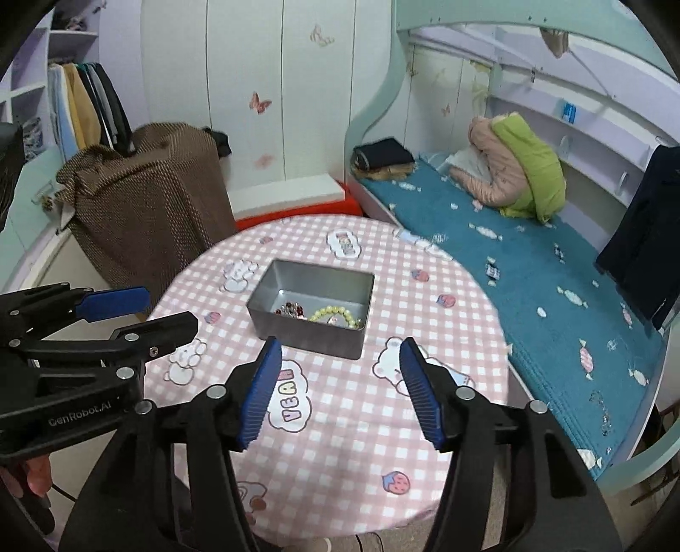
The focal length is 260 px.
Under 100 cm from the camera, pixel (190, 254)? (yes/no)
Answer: Yes
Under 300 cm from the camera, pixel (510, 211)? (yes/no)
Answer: Yes
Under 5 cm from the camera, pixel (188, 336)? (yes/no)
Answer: No
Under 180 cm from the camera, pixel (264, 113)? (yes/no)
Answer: Yes
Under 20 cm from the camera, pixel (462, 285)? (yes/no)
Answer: No
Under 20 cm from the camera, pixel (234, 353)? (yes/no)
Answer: No
